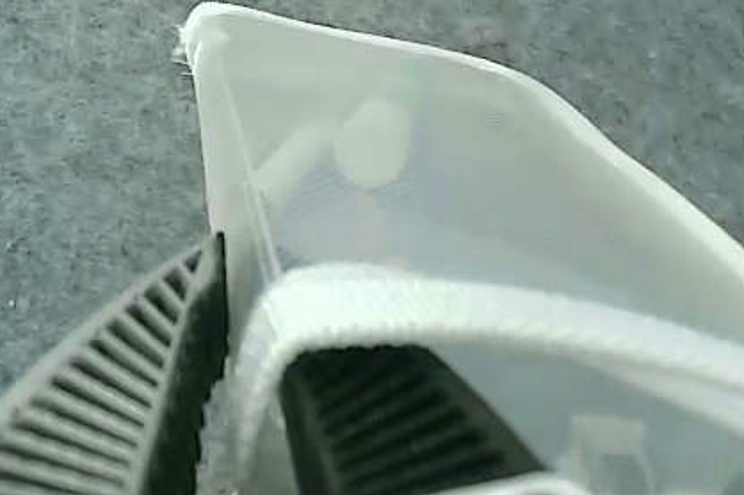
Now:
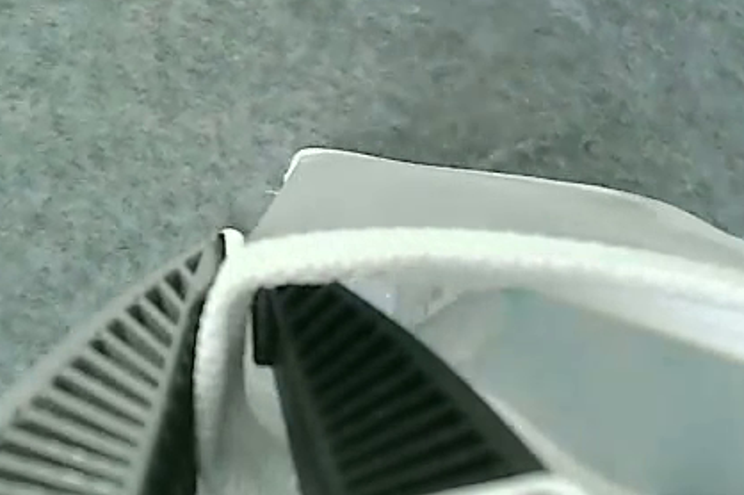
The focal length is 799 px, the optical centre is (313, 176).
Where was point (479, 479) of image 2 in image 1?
on the gripper
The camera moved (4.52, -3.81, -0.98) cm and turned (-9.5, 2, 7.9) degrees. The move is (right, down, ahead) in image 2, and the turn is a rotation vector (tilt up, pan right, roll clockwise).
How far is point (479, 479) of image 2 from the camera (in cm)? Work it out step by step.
Same point in image 1: it moves with the camera, so can't triangulate
Depth by eye ≈ 8.2 cm
